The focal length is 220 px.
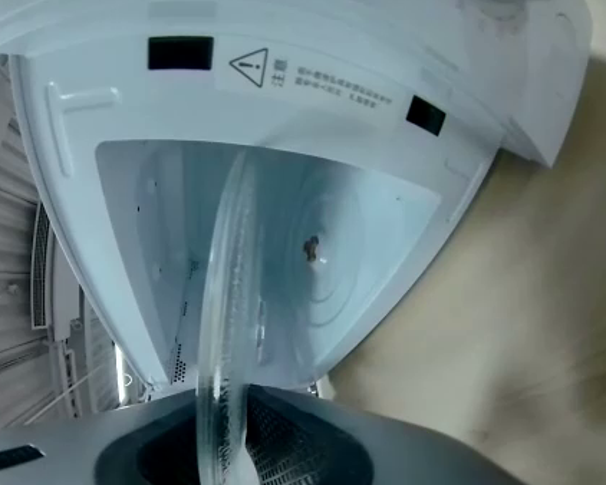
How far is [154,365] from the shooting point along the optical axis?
0.532 ft

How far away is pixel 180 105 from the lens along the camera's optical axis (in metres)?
0.07

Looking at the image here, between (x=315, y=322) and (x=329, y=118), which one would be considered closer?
(x=329, y=118)

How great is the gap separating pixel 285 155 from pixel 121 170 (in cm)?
24.9

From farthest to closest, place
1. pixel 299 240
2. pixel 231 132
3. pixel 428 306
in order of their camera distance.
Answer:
pixel 299 240, pixel 428 306, pixel 231 132

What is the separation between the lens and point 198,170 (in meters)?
0.31

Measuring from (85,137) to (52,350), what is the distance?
3191mm

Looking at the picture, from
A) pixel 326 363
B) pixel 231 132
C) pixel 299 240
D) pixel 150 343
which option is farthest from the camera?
pixel 299 240

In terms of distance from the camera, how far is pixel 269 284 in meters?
0.41

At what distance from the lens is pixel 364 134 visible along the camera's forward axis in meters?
0.10

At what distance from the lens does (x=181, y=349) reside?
0.817ft

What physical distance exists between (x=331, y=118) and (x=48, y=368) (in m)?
3.40

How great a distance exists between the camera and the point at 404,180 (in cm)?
11.7

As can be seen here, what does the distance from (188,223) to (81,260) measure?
283 mm

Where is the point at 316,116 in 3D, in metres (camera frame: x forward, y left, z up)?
(0.087, -0.007, 0.050)

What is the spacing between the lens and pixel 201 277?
38.7 centimetres

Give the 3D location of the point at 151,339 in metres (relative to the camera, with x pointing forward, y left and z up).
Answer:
(0.138, 0.123, -0.079)

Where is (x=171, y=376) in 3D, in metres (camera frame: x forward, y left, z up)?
(0.202, 0.157, -0.165)

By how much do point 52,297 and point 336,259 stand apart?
2.75 meters

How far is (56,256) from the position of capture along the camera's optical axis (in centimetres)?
133.0

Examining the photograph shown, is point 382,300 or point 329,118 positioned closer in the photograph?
point 329,118

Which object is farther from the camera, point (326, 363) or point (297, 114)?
point (326, 363)

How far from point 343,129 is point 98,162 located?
104mm
